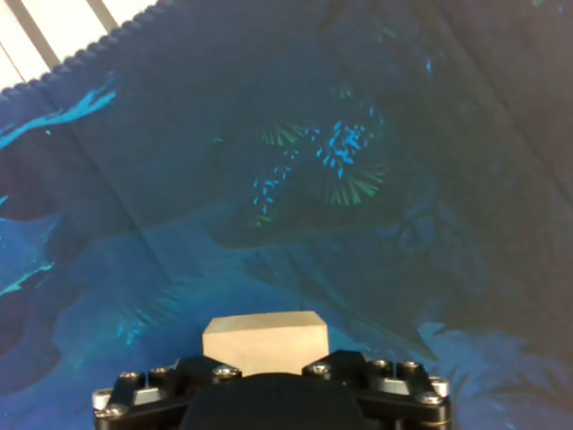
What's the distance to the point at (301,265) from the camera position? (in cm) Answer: About 31.4 cm.
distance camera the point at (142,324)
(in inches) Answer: About 12.0 in.
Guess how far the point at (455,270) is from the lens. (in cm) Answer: About 31.8 cm.
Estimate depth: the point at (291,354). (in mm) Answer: About 241 mm.
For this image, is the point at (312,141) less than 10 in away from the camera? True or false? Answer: False.
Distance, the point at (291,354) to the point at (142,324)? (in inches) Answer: About 4.2 in.
